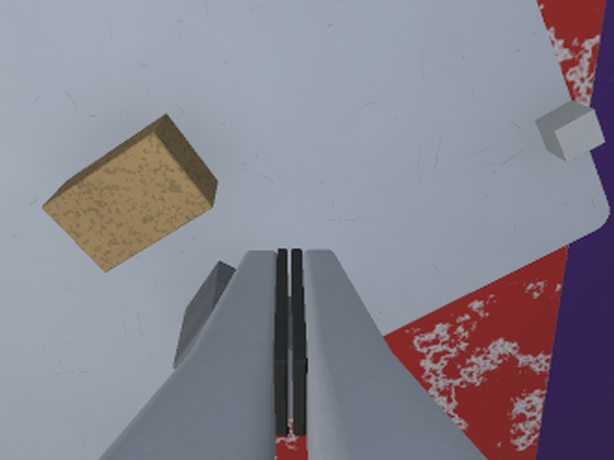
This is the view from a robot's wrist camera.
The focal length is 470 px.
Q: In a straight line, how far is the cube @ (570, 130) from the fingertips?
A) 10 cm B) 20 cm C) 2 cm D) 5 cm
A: B
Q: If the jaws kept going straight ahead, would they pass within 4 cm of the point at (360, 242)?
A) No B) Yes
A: A
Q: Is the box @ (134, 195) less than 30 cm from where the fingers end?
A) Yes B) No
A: A
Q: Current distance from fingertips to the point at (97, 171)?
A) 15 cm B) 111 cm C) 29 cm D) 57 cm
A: A
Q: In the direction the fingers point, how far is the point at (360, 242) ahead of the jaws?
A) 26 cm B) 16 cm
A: B
